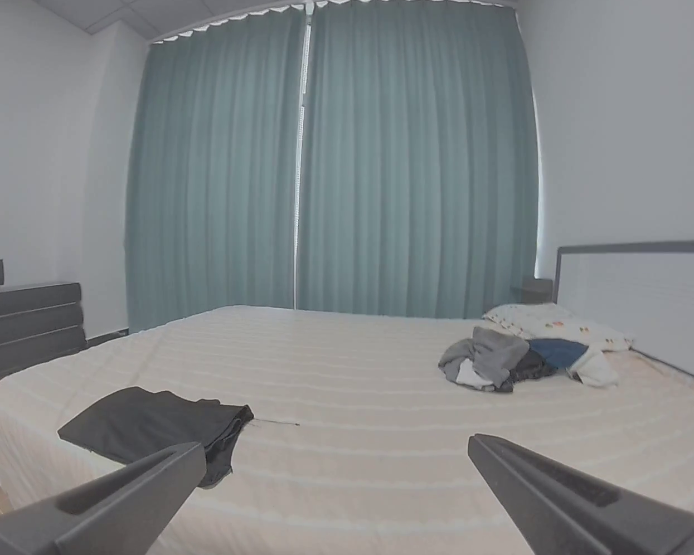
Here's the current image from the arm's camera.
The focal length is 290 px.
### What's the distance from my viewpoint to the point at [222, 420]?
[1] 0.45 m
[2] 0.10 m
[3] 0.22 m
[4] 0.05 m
1

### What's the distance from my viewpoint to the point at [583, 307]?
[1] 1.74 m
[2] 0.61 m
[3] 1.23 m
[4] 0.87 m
3

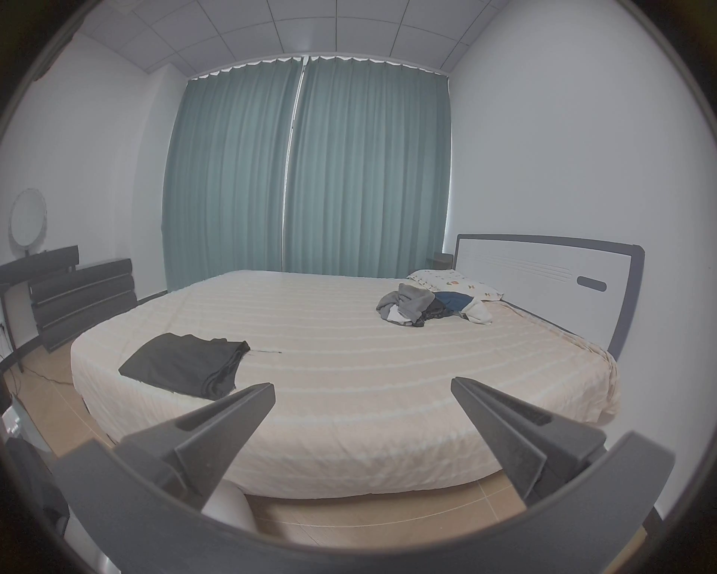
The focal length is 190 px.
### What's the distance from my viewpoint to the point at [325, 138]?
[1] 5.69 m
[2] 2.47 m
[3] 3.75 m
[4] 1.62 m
4

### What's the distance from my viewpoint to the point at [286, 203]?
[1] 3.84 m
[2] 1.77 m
2

